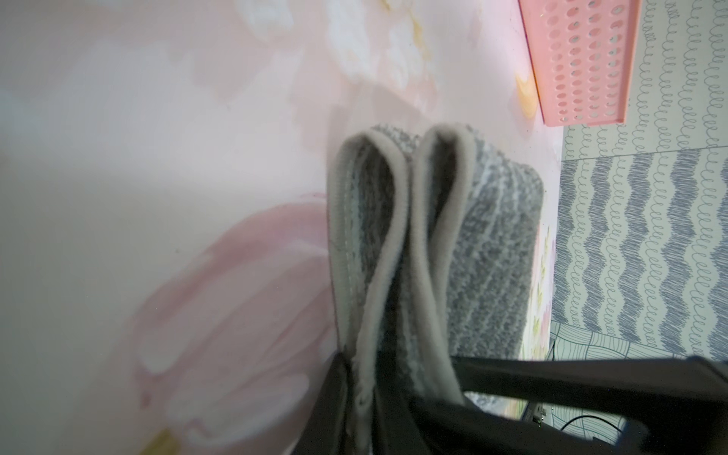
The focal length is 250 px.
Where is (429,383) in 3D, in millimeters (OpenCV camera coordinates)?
(22, 49, 82)

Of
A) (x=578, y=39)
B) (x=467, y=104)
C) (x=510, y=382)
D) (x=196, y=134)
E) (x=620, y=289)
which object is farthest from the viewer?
(x=620, y=289)

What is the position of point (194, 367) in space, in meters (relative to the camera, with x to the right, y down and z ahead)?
(-0.041, 0.034, 0.063)

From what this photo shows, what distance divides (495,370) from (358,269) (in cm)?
5.5

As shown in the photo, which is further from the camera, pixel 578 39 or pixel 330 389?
pixel 578 39

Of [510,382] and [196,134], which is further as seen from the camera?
[510,382]

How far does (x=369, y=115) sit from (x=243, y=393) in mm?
98

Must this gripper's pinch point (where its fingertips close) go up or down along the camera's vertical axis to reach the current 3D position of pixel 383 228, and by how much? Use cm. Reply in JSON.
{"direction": "up", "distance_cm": 4.8}

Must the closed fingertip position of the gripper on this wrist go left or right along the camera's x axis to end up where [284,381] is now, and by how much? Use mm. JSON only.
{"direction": "left", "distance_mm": 24}

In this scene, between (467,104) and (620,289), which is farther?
(620,289)

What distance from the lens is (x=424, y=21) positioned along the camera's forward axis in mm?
128

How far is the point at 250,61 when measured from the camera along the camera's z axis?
6.8 cm

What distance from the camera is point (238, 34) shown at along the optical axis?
0.07 m

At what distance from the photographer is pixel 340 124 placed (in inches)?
3.62

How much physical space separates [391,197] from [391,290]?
0.096ft

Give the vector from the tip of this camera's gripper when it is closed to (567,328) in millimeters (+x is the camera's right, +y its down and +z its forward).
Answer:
(470, 175, 483)

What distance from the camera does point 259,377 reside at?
7.5cm

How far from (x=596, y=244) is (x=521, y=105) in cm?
46.0

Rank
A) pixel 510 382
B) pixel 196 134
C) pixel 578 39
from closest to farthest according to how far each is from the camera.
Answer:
pixel 196 134, pixel 510 382, pixel 578 39

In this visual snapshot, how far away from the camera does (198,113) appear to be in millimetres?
60

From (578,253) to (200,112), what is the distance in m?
0.73

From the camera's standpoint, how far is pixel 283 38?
75 millimetres

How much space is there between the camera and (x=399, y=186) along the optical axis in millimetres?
79

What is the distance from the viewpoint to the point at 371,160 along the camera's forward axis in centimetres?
9.0

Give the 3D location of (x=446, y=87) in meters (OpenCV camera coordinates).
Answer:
(0.050, -0.073, 0.148)

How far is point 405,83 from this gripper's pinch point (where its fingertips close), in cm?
11.5
